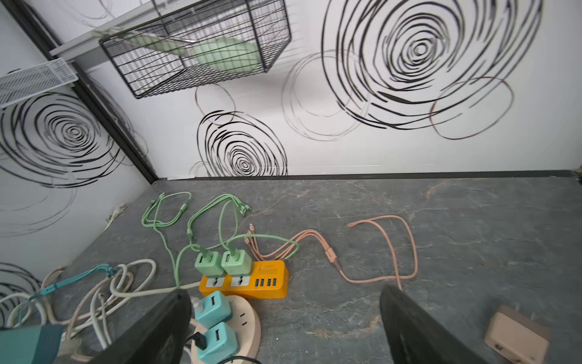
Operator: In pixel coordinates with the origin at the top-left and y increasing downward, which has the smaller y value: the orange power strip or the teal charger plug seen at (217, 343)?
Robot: the orange power strip
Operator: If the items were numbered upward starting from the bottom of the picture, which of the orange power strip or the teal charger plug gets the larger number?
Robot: the orange power strip
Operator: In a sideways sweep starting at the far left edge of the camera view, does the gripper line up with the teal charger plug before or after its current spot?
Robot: before
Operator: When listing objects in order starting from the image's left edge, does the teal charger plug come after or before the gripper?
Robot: before
